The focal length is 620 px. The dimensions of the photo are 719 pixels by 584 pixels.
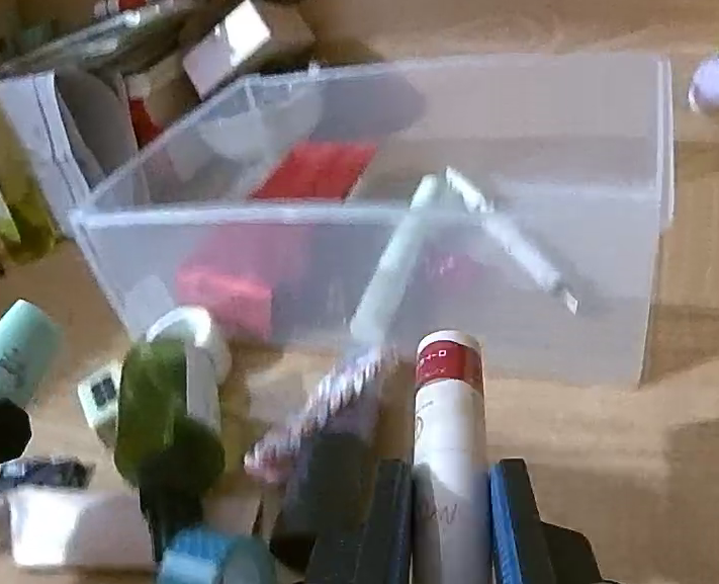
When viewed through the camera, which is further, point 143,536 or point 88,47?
point 88,47

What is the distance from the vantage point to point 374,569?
0.085 m

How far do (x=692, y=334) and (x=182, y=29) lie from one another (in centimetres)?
39.2

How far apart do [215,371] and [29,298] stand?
0.224m

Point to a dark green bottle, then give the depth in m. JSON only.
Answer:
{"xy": [162, 424], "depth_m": 0.205}

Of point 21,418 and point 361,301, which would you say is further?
point 361,301

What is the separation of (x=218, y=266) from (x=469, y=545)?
0.182m

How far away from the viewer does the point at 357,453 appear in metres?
0.200

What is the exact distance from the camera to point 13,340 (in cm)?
18.0

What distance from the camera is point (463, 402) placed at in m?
0.129

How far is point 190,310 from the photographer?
28.0 cm

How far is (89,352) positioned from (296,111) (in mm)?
189

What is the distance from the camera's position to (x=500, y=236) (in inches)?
7.56

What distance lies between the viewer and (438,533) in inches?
4.18

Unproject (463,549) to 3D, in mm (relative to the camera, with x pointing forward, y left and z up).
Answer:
(103, -18, -45)

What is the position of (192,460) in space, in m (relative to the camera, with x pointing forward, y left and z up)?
(0.207, 0.059, -0.057)

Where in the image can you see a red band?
(449, 361)

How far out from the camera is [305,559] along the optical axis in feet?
0.566

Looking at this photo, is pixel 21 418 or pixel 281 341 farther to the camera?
pixel 281 341
